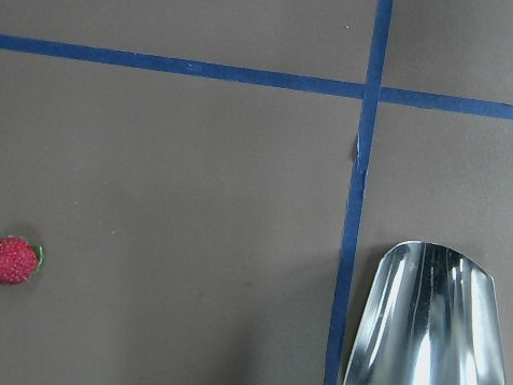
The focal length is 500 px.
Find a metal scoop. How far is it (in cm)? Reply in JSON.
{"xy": [425, 366], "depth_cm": 30.6}
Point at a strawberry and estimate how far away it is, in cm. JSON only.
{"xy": [12, 260], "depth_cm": 31.4}
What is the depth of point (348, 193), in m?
0.330
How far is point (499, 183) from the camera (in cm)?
32.6
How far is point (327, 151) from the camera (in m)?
0.331
